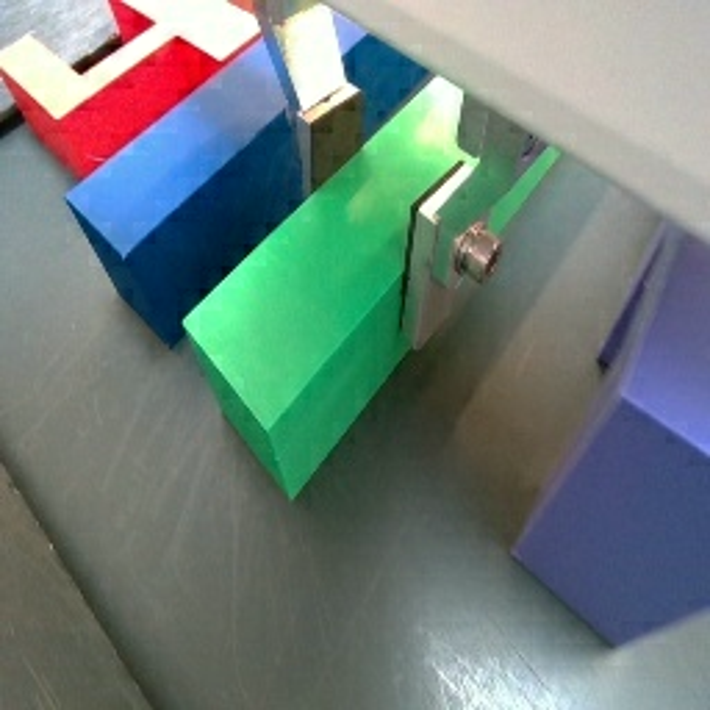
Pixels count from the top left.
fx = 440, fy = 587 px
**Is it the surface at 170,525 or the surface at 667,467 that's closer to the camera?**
the surface at 667,467

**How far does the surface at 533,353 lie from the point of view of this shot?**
15.0 centimetres

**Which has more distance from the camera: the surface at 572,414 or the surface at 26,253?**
the surface at 26,253

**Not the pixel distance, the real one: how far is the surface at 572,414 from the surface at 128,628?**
14.1 centimetres

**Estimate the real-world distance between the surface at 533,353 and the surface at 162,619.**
13.2 centimetres

